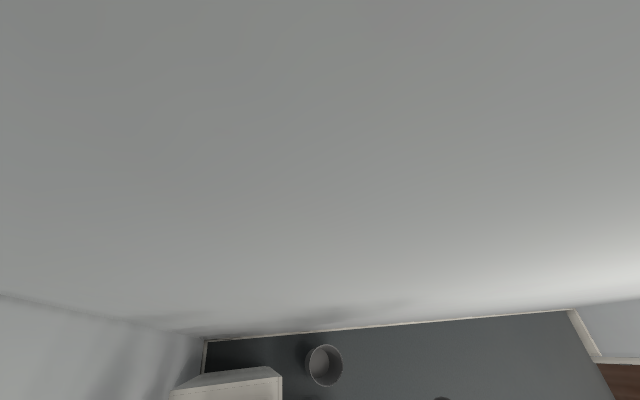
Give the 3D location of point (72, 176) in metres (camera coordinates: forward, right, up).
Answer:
(0.125, -0.126, 0.012)

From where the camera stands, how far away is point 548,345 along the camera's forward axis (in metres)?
2.448

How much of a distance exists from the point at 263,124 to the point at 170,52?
0.129 feet

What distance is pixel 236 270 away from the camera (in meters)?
0.297

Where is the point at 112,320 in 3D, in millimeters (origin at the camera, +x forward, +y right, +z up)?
(546, -464, -269)

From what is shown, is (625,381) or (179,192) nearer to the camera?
(179,192)

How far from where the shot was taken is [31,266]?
22.8 cm

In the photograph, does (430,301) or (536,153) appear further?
(430,301)

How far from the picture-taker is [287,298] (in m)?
0.507

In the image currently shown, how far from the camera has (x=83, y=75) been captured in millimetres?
82

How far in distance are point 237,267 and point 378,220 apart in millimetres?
178

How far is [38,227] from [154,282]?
0.560 ft

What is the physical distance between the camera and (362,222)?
20.6 centimetres

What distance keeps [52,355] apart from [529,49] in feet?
2.128

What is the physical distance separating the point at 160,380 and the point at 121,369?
14.64 inches

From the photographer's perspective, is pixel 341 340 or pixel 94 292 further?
pixel 341 340

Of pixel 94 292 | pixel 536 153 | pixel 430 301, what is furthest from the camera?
pixel 430 301

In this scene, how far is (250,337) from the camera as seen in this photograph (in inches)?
70.19

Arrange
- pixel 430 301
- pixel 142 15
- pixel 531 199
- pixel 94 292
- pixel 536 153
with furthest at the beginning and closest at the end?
pixel 430 301 → pixel 94 292 → pixel 531 199 → pixel 536 153 → pixel 142 15

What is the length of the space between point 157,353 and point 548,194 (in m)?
1.106

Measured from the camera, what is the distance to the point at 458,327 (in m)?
2.311

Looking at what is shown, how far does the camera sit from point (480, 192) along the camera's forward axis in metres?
0.178

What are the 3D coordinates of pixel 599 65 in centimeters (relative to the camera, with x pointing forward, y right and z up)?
(9.6, 10.9, 5.3)
